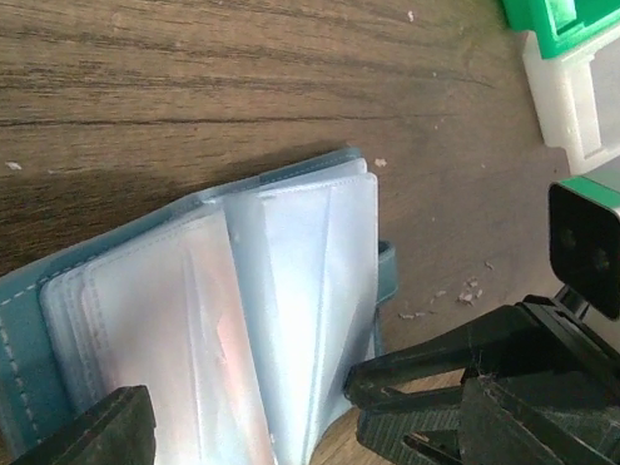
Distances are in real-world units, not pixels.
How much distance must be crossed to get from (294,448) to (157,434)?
0.215ft

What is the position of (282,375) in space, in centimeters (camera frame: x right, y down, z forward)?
(-0.9, 4.5, 15.4)

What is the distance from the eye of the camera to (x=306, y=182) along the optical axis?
0.157 m

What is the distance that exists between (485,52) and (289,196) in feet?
0.758

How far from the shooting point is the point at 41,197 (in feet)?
0.365

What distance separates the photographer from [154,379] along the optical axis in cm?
10.6

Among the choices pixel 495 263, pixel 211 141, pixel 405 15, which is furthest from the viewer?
pixel 495 263

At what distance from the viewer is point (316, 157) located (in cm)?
18.1

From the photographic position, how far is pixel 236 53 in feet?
0.509

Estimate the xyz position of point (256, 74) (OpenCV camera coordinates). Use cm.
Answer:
(-1.8, -5.2, 16.2)

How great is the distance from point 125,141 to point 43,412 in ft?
0.227

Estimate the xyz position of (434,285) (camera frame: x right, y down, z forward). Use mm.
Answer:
(68, 29, 271)

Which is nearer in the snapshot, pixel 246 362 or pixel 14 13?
pixel 14 13

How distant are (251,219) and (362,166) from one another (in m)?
0.056

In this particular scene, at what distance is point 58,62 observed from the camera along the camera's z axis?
113 mm

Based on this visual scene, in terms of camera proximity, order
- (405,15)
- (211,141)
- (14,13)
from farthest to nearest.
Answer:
(405,15) > (211,141) > (14,13)

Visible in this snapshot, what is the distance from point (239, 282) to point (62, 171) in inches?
2.20

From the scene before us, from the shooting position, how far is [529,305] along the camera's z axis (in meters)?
0.208

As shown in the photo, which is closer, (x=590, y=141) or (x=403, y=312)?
(x=403, y=312)

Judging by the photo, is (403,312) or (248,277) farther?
(403,312)

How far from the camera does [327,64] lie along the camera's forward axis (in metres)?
0.191

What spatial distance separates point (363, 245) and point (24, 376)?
4.60 inches

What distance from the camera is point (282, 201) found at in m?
0.149
